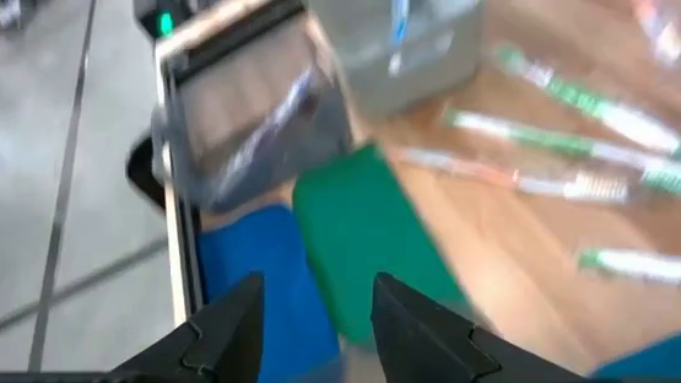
Compared with the jaws, the toothbrush at pixel (625, 118) is off to the right.
In the eye-in-hand camera, the up/down gap between the gripper's aim and the toothbrush at pixel (625, 118) is 2.8 centimetres up.
